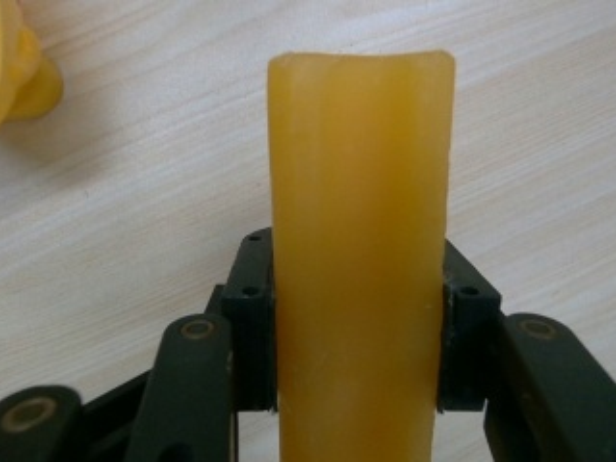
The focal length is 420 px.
Query: So how far away from us is pixel <461, 58> in this picture? Use meters. Just the number.
Result: 0.206
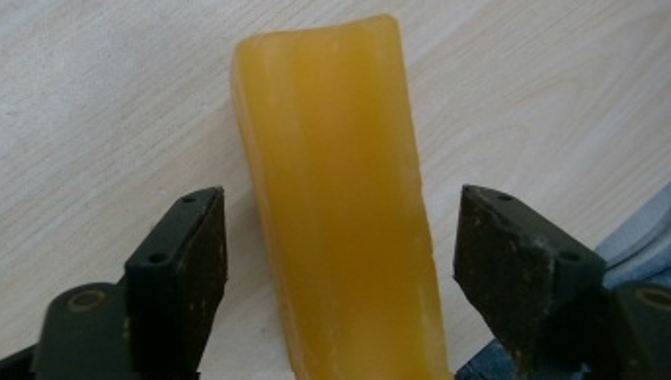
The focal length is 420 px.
Query: So how far away from us is pixel <603, 371> in this picture? Use meters. Just the number.
Result: 0.070
